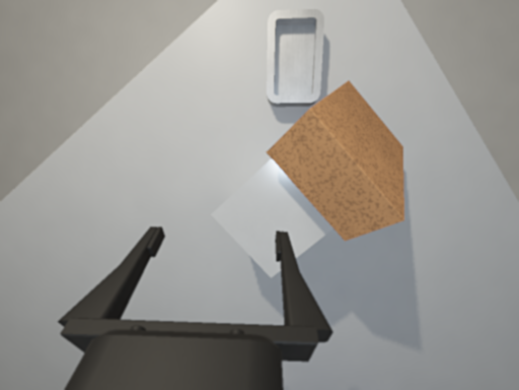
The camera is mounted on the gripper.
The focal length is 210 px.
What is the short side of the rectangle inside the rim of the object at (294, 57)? 47 mm
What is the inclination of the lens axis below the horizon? 79°
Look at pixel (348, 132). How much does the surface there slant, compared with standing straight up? 34°
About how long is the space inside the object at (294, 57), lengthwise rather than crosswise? 83 mm
